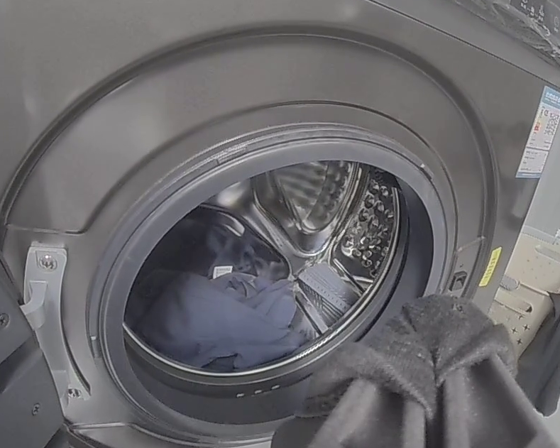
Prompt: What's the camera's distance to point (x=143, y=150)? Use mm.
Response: 216mm

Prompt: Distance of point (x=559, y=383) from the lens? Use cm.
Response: 60.7cm

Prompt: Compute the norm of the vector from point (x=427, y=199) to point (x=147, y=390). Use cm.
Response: 28.3cm

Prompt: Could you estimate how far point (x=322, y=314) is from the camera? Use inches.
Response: 23.9in

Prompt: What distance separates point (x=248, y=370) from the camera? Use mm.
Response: 451mm

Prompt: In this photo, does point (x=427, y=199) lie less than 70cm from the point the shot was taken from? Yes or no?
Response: yes

